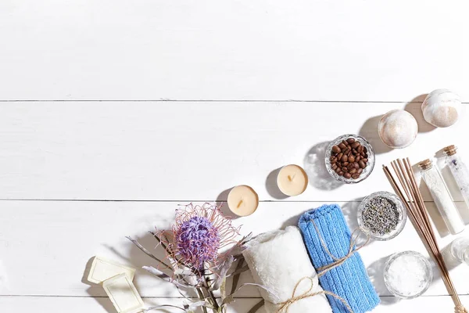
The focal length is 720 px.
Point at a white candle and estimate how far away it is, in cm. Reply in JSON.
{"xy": [292, 180], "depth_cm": 89.0}
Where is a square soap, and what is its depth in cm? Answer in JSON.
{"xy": [108, 270], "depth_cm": 89.9}
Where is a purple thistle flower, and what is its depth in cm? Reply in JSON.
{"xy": [199, 236], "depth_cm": 82.1}
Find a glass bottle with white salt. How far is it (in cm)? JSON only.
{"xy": [442, 197], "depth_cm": 87.3}
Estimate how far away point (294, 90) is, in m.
0.904
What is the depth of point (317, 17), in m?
0.904
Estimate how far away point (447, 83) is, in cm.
89.7
